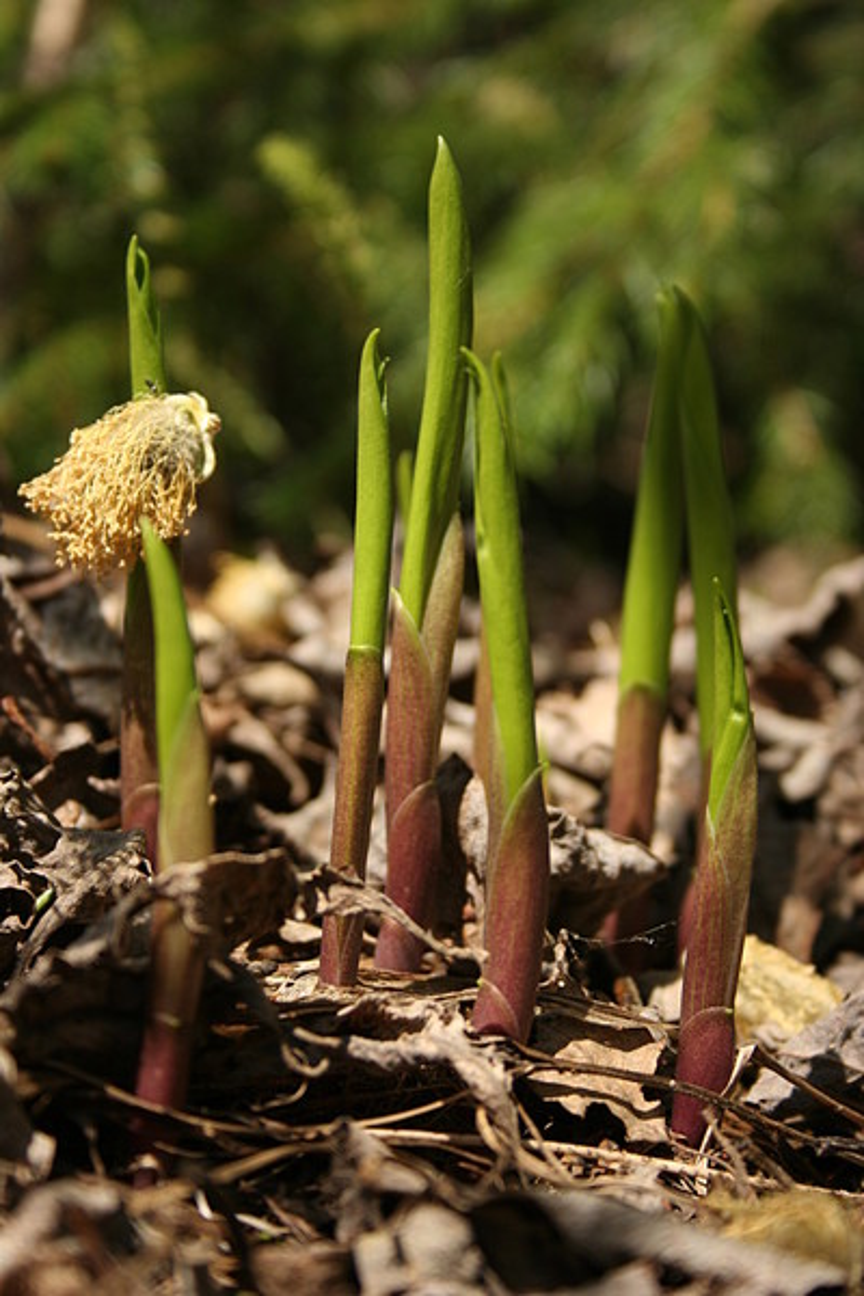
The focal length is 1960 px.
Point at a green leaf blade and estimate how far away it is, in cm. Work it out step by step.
Location: (439, 385)
Endpoints: (422, 623), (448, 147)
Size in the image = √((448 - 422)² + (623 - 147)²) = 477 px
Physical size ≈ 7.5 cm
Distance = focal length · physical size / size in the image = 1960 · 7.5 / 477 = 30.8 cm
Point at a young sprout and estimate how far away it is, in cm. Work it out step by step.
Location: (428, 588)
Endpoints: (402, 964), (441, 141)
Size in the image = √((441 - 402)² + (964 - 141)²) = 824 px
Physical size ≈ 13.1 cm
Distance = focal length · physical size / size in the image = 1960 · 13.1 / 824 = 31.2 cm
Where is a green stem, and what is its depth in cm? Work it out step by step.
Location: (135, 588)
Endpoints: (135, 238), (147, 856)
Size in the image = √((147 - 135)² + (856 - 238)²) = 618 px
Physical size ≈ 10.1 cm
Distance = focal length · physical size / size in the image = 1960 · 10.1 / 618 = 32.0 cm
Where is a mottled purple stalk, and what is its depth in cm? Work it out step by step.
Location: (720, 888)
Endpoints: (694, 1143), (716, 586)
Size in the image = √((716 - 694)² + (1143 - 586)²) = 557 px
Physical size ≈ 8.4 cm
Distance = focal length · physical size / size in the image = 1960 · 8.4 / 557 = 29.6 cm
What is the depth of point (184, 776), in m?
0.274
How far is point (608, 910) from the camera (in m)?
0.344
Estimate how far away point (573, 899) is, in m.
0.341
